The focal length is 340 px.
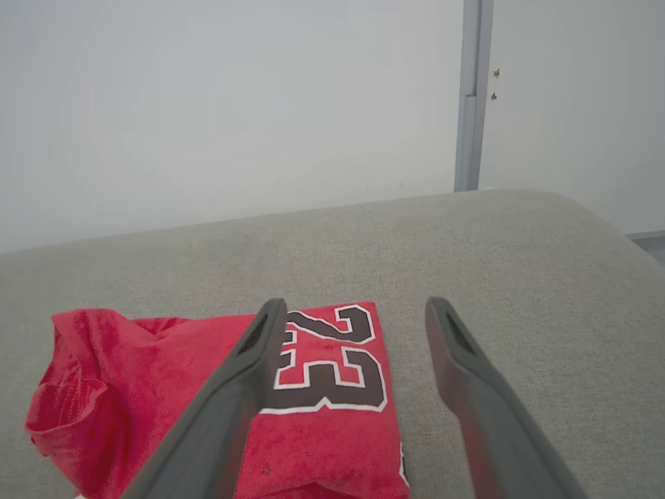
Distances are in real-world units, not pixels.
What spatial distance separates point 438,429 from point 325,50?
0.547m

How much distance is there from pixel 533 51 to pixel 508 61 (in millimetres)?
46

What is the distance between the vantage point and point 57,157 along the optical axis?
2.033 feet

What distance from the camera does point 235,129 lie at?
0.604 metres

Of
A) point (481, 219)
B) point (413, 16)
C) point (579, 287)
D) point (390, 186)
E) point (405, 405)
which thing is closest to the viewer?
point (405, 405)

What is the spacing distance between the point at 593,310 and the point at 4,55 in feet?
2.741

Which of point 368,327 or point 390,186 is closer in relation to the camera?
point 368,327

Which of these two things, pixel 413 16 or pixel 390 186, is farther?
pixel 390 186

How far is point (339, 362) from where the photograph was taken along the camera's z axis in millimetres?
204

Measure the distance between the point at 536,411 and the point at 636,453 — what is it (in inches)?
2.07

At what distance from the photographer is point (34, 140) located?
1.972ft

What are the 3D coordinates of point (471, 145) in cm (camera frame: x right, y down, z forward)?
(27.5, -20.7, 66.1)

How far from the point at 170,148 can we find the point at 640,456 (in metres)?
0.704

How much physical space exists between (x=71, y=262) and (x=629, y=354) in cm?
59.4

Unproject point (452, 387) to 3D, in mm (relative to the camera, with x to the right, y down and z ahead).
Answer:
(29, 33, 81)

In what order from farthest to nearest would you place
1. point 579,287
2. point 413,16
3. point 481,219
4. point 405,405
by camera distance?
point 413,16 > point 481,219 > point 579,287 > point 405,405

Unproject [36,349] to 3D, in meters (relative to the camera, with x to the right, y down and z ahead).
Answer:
(-0.268, 0.091, 0.311)

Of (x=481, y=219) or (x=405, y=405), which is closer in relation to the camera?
(x=405, y=405)

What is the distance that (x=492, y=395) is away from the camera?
0.070 metres

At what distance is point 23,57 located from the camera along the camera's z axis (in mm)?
520

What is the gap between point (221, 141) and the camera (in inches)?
24.18

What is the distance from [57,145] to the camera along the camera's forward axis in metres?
0.609

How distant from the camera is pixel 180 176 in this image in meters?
0.647
